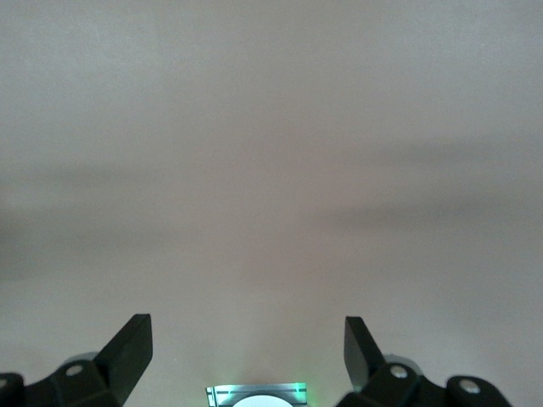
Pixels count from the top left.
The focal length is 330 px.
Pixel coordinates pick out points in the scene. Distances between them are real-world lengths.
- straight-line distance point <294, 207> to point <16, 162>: 425 mm
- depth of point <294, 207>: 510 mm
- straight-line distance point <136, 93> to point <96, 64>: 62 mm
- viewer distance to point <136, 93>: 454 mm
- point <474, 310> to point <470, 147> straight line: 296 mm
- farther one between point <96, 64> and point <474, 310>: point <474, 310>
